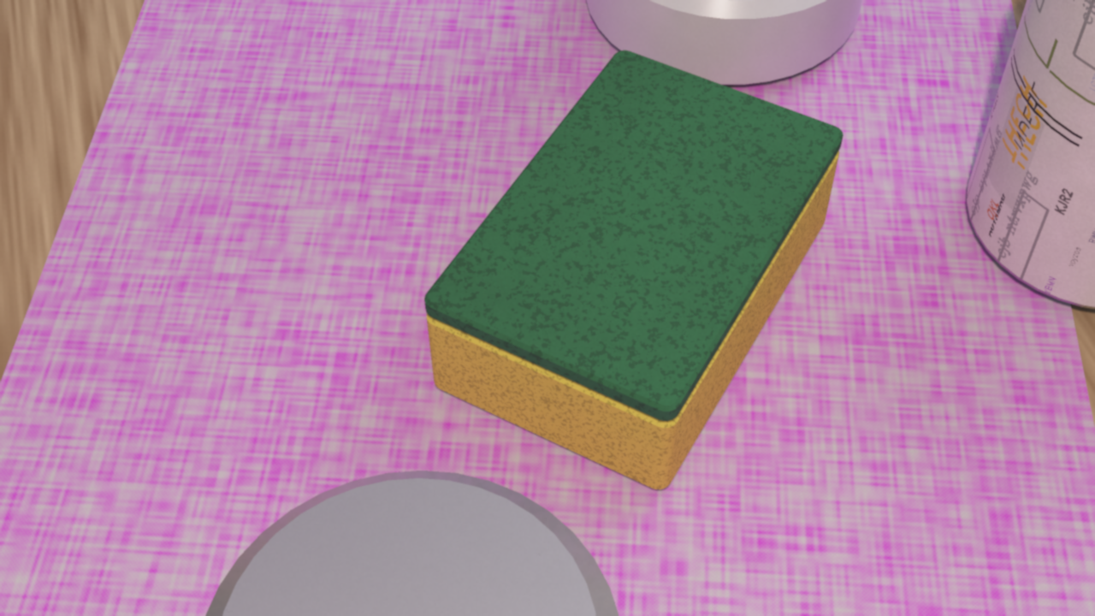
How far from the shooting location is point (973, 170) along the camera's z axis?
0.429 meters

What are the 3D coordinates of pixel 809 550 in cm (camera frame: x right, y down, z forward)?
(6.6, 6.1, 36.6)

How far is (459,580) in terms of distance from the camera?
0.225m

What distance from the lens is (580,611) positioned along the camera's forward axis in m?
0.222

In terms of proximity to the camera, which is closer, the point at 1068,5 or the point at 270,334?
the point at 1068,5

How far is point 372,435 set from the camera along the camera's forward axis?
38.8 centimetres

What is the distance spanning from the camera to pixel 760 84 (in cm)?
47.3

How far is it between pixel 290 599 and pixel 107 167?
0.263m

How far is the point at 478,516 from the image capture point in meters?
0.232

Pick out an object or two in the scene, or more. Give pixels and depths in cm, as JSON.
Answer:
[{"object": "sponge", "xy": [633, 265], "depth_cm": 37.4}]

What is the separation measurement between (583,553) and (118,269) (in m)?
0.240

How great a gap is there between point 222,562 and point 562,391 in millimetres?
96

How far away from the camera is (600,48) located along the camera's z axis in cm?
48.4

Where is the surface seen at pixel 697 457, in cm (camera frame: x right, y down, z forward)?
(4.0, 4.0, 38.3)

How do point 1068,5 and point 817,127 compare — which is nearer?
point 1068,5

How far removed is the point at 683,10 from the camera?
0.448 metres

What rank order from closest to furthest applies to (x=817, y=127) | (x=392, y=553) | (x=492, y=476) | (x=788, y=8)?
(x=392, y=553) < (x=492, y=476) < (x=817, y=127) < (x=788, y=8)

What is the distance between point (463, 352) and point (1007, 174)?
0.521 ft
